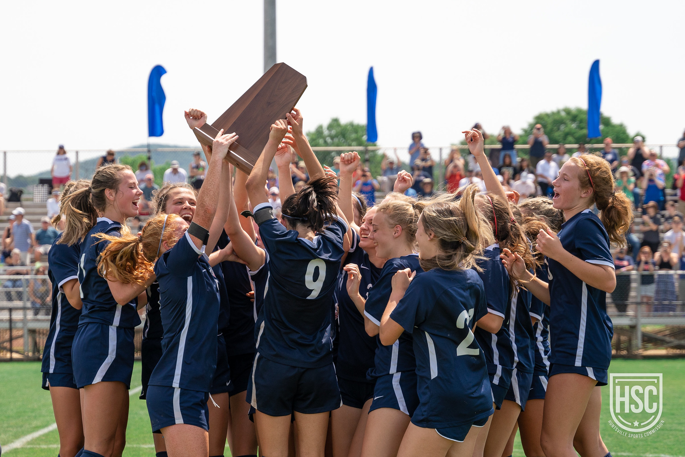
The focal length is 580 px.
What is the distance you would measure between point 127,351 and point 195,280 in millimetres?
794

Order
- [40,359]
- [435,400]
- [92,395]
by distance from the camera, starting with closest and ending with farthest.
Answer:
[435,400]
[92,395]
[40,359]

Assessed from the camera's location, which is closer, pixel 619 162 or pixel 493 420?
pixel 493 420

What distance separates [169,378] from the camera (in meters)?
3.11

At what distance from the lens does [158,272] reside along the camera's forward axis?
319 centimetres

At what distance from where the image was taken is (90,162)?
58.5 ft

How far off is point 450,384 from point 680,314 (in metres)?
9.54

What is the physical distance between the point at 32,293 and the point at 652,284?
11.6 m

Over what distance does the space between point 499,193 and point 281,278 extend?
1.60 m

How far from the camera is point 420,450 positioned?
2.89 meters

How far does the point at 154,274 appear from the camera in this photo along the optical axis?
135 inches

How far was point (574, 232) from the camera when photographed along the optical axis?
11.8 feet

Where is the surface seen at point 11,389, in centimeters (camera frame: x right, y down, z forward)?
(-475, 232, 839)

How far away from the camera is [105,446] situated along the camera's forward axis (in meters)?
3.43

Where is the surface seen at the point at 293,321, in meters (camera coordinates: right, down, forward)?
(-0.28, 0.52, 3.31)

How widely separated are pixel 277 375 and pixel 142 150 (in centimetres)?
1406

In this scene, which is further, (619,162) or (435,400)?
(619,162)

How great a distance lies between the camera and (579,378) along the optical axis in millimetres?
3434

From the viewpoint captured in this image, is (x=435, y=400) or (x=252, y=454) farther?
(x=252, y=454)

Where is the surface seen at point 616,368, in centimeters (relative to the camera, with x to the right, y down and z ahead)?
(453, 231, 964)

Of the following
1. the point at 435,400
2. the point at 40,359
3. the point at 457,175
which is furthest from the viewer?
the point at 457,175

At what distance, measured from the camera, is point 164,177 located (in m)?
15.8

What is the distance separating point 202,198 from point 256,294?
90 centimetres
